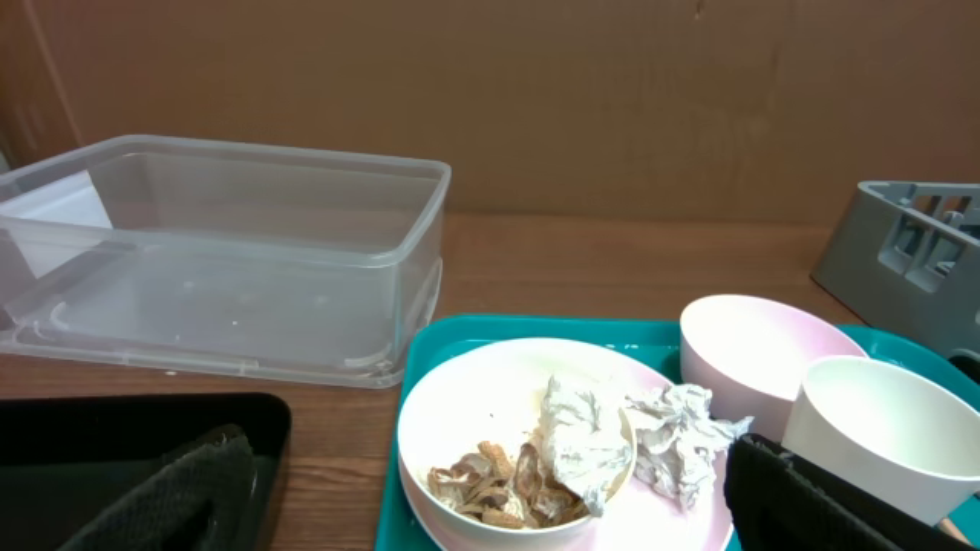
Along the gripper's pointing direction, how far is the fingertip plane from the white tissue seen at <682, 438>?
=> 13.0 centimeters
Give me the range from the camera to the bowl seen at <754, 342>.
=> 38.3 centimeters
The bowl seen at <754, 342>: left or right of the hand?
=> right
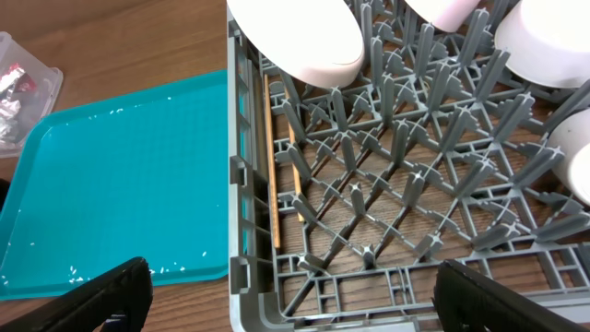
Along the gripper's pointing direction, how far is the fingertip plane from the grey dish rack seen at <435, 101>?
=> 26.0 centimeters
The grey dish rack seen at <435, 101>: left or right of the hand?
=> right
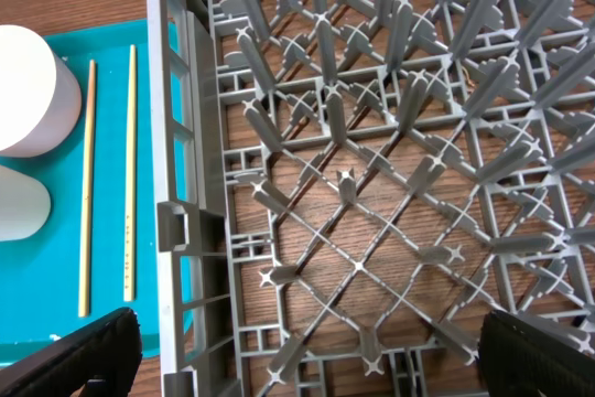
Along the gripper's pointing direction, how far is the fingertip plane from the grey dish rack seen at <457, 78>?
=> 23.3 centimeters
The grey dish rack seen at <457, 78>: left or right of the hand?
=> right
